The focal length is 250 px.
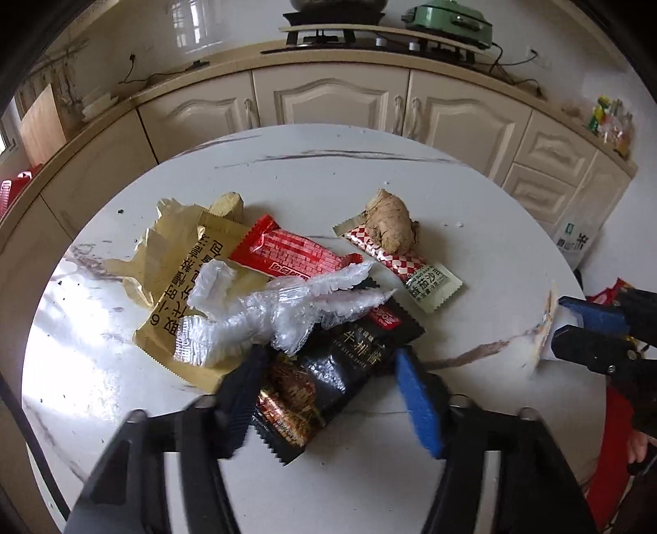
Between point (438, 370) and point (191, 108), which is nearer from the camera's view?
point (438, 370)

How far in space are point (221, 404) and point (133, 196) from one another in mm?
312

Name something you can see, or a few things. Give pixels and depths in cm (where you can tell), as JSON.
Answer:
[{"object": "round marble table", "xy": [337, 173], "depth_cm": 22.7}, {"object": "black wrapper", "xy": [340, 369], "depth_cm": 11.3}, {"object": "glossy table", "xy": [74, 362]}]

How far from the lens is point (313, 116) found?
0.608 metres

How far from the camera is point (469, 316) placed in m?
0.144

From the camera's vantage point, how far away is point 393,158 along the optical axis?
0.797 ft

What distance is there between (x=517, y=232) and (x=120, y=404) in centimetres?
33.9

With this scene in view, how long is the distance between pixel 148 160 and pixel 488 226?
92.5 cm

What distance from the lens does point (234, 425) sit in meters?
0.069

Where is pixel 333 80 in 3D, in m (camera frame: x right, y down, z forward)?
(0.017, -0.542, 0.507)

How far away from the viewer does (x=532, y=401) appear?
0.360 feet

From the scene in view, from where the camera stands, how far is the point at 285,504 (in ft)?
0.304

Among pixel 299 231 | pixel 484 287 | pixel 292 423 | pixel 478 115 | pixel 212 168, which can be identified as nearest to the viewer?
pixel 292 423

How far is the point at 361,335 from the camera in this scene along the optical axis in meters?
0.121

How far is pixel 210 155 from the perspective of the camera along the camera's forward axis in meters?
0.270

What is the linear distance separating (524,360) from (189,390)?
0.674 ft

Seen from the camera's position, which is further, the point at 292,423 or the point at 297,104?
the point at 297,104

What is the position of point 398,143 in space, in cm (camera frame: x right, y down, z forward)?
(8.5, -17.4, 26.4)
